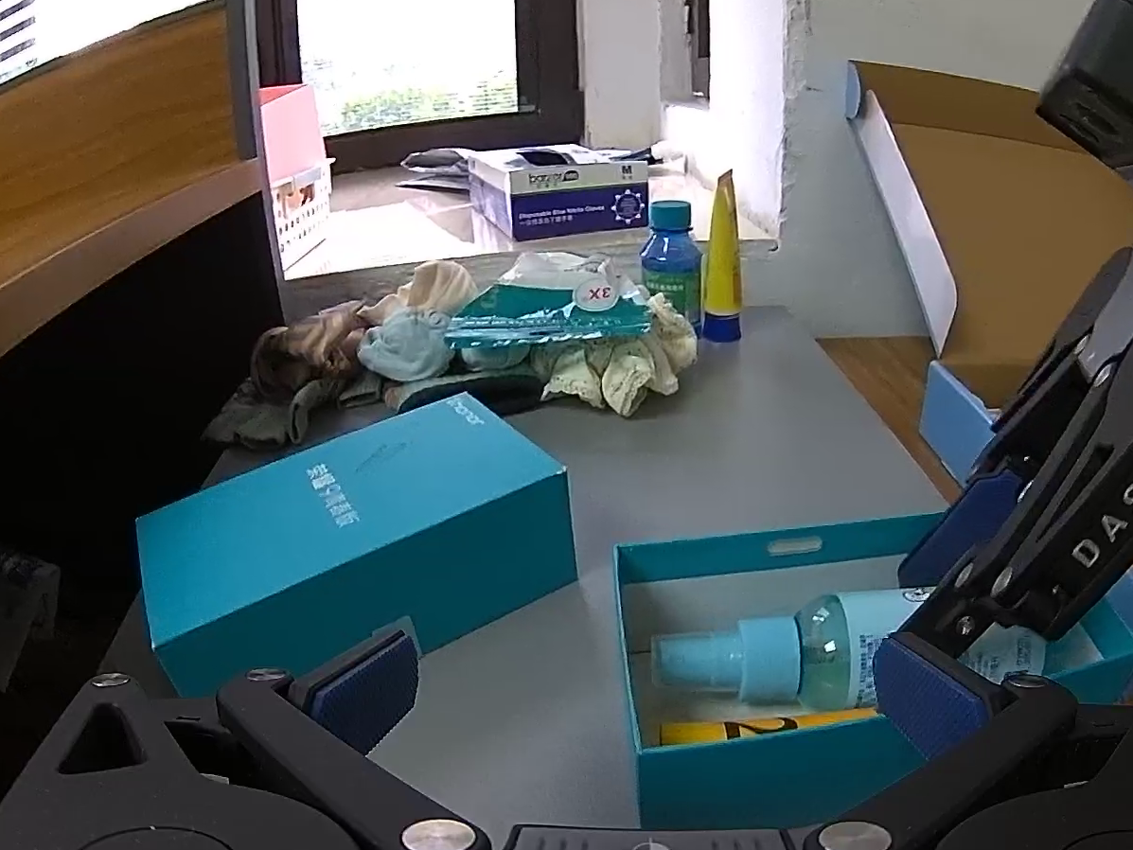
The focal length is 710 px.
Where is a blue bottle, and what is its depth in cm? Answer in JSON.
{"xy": [669, 255], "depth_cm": 47.7}
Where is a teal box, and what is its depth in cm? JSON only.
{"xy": [286, 562], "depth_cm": 21.6}
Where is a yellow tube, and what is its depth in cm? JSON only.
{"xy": [722, 263], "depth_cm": 47.5}
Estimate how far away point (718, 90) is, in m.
0.728
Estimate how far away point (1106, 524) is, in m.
0.128
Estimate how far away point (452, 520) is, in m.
0.240
